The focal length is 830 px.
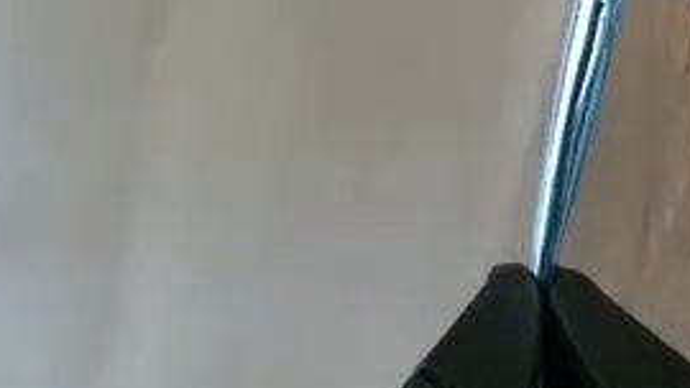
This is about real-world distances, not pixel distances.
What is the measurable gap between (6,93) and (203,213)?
0.121ft

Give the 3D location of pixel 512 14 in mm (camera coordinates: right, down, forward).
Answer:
(28, -30, 133)

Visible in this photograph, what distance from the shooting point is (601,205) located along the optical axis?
14.1cm

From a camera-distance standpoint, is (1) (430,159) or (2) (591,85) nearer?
(2) (591,85)

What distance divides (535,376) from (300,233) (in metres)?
0.077

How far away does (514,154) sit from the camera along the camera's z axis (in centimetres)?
14.0

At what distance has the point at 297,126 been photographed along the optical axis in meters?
0.141

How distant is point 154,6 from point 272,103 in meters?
0.024

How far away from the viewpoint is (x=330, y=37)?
0.449ft

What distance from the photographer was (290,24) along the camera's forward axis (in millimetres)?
137

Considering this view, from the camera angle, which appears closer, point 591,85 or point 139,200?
point 591,85

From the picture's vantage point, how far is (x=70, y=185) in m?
0.147

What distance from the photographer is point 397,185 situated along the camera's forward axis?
0.468 feet

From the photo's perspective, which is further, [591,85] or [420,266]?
[420,266]

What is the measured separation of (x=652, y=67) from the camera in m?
0.134

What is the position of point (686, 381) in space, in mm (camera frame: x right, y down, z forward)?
(31, 17, 71)

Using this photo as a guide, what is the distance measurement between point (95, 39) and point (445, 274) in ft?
0.231

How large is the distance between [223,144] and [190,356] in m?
0.040

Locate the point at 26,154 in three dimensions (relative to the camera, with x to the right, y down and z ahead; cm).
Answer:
(-5.2, -0.7, 14.6)

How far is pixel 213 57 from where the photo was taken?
0.458 feet

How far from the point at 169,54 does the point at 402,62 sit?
0.124 feet
